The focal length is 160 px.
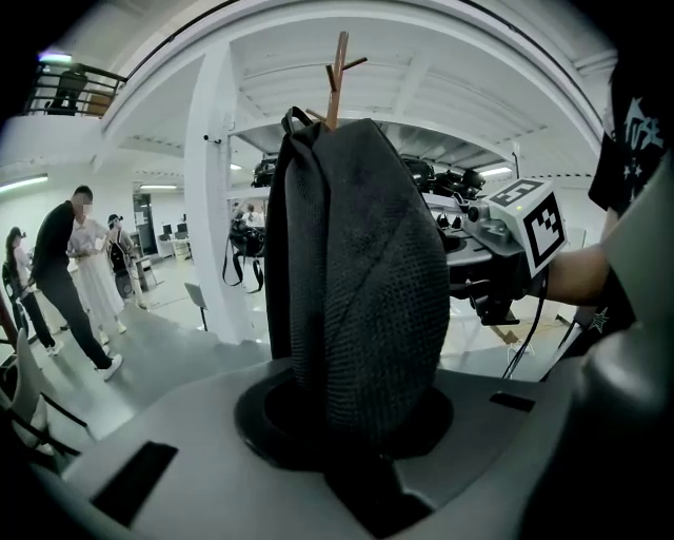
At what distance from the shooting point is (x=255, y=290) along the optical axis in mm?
1046

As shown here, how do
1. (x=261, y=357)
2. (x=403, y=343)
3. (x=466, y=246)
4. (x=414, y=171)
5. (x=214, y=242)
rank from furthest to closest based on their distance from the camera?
(x=261, y=357) > (x=214, y=242) > (x=414, y=171) > (x=466, y=246) > (x=403, y=343)

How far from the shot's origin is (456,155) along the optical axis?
92.3 centimetres

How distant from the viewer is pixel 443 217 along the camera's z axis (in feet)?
4.380

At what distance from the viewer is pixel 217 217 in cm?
86.2

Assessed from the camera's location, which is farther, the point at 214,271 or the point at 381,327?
the point at 214,271

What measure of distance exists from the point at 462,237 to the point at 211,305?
4.730 feet

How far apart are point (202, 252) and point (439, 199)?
1514 mm

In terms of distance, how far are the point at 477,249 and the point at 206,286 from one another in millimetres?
1376

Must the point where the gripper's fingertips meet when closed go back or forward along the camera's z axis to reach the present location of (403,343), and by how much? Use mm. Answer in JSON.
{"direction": "back", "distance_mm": 56}

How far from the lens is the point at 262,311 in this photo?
3.744ft

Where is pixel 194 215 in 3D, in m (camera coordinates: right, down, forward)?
(-0.924, -0.360, 0.800)

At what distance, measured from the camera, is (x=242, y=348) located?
1.139 meters

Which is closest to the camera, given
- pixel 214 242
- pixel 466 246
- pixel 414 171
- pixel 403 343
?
pixel 403 343

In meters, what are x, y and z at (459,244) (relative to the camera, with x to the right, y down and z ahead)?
(0.140, -0.030, 0.153)

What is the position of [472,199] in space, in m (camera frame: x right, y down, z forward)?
(0.871, -0.456, 0.784)

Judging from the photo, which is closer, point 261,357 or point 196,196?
point 196,196

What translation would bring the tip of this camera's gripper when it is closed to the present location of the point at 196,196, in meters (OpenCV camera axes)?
(-0.894, -0.524, 0.650)

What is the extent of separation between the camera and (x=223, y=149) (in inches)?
29.77

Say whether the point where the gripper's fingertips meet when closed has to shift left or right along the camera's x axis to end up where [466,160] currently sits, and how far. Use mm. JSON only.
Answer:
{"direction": "right", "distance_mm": 1082}

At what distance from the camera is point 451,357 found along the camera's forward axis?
3.494 ft

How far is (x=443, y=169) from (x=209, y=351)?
2.649 meters

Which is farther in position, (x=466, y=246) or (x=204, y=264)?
(x=204, y=264)

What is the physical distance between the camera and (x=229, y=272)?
0.983 m

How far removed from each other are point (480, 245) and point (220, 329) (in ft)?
5.144

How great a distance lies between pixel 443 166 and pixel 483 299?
1641 mm

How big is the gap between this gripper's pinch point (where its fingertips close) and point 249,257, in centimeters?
104.9
